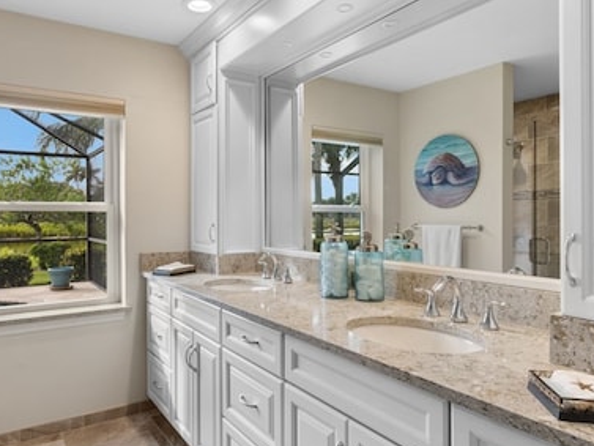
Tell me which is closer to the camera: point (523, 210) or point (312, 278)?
point (523, 210)

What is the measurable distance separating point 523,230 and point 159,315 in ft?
6.28

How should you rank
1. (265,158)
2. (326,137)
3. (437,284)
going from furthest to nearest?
(265,158)
(326,137)
(437,284)

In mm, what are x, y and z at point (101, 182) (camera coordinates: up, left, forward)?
(263, 1255, 2747)

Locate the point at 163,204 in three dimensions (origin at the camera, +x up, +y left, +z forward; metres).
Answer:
(0.12, 0.88, 2.83)

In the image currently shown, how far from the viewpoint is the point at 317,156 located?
92.0 inches

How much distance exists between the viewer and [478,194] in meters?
1.64

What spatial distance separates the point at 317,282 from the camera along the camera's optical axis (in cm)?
234

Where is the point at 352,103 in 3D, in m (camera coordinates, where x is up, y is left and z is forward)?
(0.57, -0.26, 2.17)

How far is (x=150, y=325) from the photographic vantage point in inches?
107

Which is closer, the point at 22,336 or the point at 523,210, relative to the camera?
the point at 523,210

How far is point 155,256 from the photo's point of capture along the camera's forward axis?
111 inches

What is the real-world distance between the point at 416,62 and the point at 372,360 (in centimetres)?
128

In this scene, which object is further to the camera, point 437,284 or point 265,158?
point 265,158

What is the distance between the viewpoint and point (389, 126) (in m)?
1.94

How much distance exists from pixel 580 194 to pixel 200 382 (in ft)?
5.53

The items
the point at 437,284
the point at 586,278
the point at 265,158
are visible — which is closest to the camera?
the point at 586,278

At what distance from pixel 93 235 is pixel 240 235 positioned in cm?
96

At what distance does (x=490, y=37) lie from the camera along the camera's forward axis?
162cm

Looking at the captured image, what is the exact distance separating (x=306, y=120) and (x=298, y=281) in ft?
2.86

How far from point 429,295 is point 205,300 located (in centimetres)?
95

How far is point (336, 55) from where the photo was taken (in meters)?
2.22

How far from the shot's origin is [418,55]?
1860 millimetres
